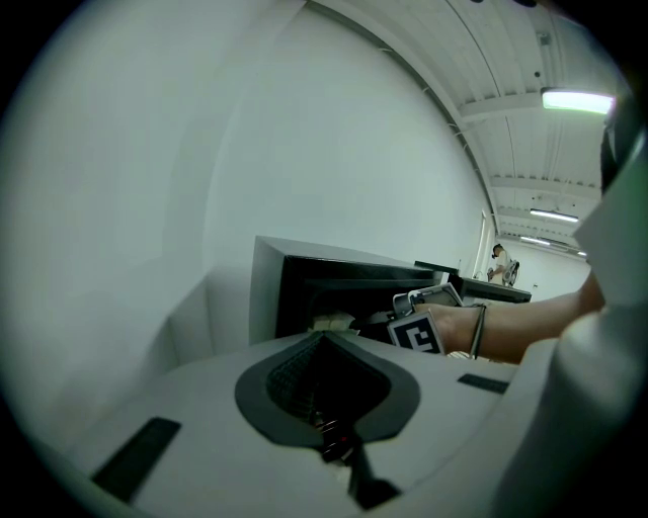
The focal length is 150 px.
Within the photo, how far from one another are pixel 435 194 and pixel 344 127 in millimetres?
975

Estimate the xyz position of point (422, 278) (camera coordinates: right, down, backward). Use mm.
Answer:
(184, 37, -254)

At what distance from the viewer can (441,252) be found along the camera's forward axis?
131.2cm

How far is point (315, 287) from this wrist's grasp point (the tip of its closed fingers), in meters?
0.046

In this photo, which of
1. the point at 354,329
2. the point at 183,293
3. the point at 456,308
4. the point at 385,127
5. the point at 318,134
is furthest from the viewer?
the point at 385,127

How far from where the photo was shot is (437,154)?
3.326 ft

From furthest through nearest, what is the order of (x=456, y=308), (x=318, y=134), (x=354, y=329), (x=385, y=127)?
(x=385, y=127) → (x=318, y=134) → (x=354, y=329) → (x=456, y=308)

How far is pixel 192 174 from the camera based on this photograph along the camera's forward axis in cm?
36.7

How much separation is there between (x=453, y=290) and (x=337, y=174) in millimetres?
638

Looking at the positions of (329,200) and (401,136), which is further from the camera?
(401,136)

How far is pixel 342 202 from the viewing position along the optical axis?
27.07 inches

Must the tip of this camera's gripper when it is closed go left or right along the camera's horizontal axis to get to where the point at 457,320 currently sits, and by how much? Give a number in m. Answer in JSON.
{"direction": "right", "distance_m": 0.169}

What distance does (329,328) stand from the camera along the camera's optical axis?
308mm

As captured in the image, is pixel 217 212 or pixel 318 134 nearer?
pixel 217 212

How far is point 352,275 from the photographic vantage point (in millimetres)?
165

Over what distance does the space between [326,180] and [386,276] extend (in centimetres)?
57.1

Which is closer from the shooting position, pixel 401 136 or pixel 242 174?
pixel 242 174

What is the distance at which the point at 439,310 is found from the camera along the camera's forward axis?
17.8 centimetres

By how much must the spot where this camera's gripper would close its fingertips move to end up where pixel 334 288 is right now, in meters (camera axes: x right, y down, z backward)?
(0.003, -0.022, -0.045)

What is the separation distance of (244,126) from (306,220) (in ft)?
1.451

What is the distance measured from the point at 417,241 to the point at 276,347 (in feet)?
4.014

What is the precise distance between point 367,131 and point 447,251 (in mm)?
1433

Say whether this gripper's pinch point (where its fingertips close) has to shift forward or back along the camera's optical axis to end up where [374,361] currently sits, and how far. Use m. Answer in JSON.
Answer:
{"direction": "back", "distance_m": 0.043}

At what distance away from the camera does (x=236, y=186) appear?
0.473 metres

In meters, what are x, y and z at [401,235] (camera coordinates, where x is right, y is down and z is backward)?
(0.507, -0.156, -0.931)

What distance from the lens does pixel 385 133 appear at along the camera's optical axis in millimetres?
716

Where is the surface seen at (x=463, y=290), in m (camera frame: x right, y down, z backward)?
(0.291, 0.067, -0.251)
